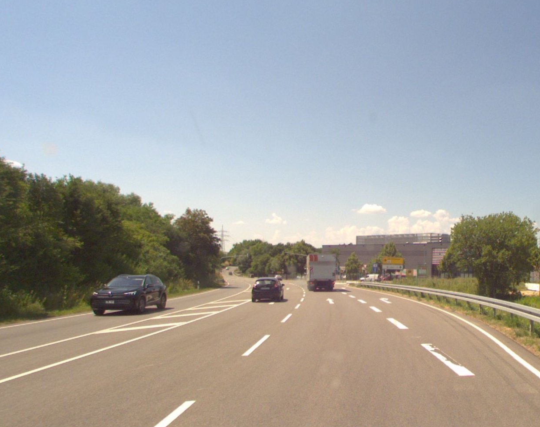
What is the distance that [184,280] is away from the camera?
175ft

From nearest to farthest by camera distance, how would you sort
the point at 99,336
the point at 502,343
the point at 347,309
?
the point at 502,343 → the point at 99,336 → the point at 347,309

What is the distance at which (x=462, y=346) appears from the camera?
827 centimetres

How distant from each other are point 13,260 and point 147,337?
14.9m

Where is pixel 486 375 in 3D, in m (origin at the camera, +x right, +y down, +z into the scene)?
(3.26, 2.40, 5.64)

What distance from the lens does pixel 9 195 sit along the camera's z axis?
2395 cm

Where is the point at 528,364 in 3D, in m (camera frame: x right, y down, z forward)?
(4.40, 2.50, 6.23)

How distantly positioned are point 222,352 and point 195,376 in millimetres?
2029

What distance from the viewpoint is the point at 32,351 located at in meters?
10.1

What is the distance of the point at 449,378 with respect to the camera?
5.68 metres

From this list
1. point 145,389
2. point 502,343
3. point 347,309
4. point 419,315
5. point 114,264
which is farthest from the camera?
point 114,264

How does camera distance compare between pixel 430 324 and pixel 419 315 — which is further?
pixel 419 315

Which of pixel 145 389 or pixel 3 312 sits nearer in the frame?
pixel 145 389

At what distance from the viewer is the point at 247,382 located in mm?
6085

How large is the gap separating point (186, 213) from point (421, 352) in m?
55.7

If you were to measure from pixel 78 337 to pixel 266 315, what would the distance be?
22.5ft

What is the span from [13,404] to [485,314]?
14.4m

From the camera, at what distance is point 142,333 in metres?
12.3

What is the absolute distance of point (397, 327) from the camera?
11917 mm

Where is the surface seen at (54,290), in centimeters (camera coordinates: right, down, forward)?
(-1061, 410, 2483)

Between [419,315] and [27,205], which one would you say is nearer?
[419,315]

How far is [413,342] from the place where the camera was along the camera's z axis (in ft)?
29.5

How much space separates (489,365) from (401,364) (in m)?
1.51
